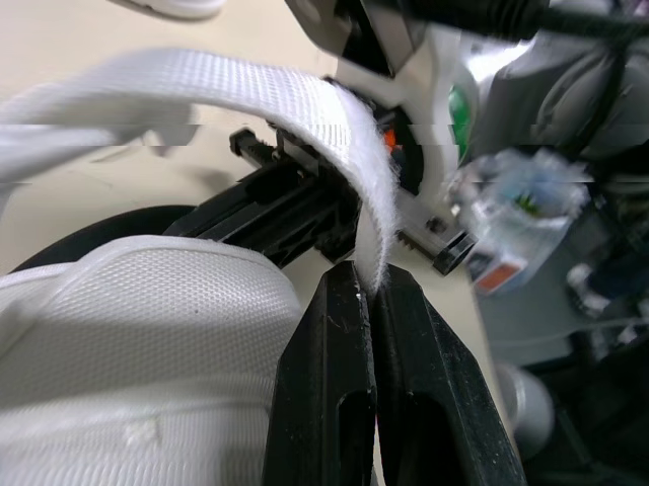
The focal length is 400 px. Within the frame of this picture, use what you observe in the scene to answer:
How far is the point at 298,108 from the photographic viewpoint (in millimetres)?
72

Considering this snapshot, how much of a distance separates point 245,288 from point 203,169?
4.68 inches

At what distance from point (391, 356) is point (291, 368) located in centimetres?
1.6

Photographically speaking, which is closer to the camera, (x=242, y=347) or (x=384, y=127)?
(x=242, y=347)

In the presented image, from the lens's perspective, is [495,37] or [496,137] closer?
[495,37]

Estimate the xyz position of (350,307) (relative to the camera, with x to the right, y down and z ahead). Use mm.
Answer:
(4, 11, 72)

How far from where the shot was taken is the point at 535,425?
32.7 cm

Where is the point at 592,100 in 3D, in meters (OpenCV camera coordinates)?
(0.117, -0.063, 0.175)

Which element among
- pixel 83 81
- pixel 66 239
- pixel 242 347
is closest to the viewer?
pixel 83 81

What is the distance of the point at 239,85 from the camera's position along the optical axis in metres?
0.067

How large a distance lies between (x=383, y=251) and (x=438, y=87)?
0.066 meters

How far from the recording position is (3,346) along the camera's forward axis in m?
0.085

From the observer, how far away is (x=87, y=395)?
0.259 feet

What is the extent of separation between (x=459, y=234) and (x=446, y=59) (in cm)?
5.0

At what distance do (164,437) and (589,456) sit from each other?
366mm

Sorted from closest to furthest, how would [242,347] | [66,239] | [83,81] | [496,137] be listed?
[83,81]
[242,347]
[66,239]
[496,137]

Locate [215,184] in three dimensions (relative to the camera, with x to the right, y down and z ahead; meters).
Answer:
(-0.054, -0.028, 0.193)

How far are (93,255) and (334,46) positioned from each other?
0.282ft

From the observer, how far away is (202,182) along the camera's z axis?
191 mm

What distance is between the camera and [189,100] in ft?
0.208

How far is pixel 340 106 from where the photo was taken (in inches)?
3.35

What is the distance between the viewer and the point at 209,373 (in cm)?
8.7
